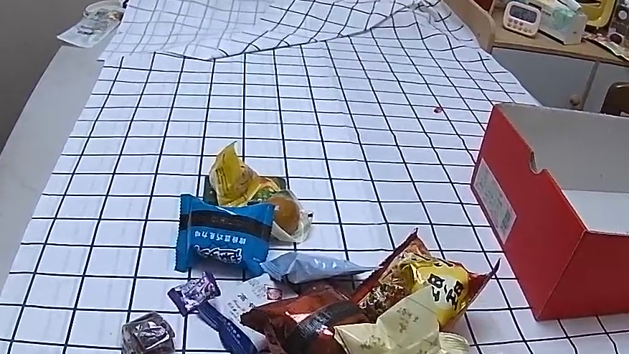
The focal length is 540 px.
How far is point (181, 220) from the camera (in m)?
0.464
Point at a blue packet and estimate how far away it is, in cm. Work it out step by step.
Position in the image: (230, 236)
Endpoints: (178, 231), (269, 241)
Apparent span = sqrt((269 - 178)^2 + (241 - 231)^2) = 92 px
Physical span: about 8.0 cm
Depth = focal length * physical span / apparent span = 540 * 8.0 / 92 = 47.0 cm
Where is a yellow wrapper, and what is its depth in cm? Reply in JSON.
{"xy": [401, 350], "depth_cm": 34.0}
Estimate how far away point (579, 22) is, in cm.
100.5
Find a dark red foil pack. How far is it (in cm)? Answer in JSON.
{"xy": [298, 327], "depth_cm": 35.3}
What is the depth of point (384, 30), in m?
0.956
